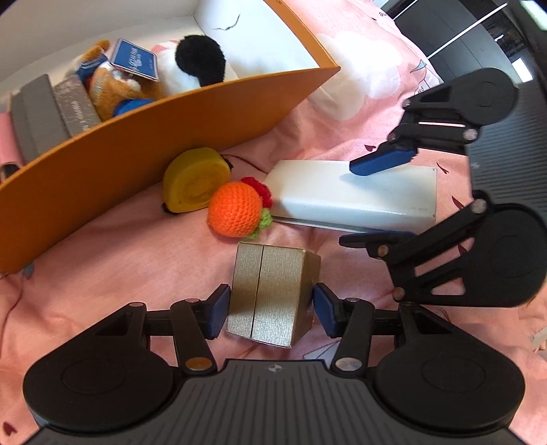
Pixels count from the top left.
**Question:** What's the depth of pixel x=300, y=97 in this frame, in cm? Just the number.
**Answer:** 20.4

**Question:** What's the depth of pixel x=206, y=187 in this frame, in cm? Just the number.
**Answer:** 18.6

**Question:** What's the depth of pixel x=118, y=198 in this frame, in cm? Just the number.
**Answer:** 16.1

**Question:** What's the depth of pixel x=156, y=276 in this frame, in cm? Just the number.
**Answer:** 15.9

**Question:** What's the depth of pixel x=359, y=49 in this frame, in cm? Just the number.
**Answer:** 22.7

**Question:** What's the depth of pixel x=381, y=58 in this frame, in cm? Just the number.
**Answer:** 22.7

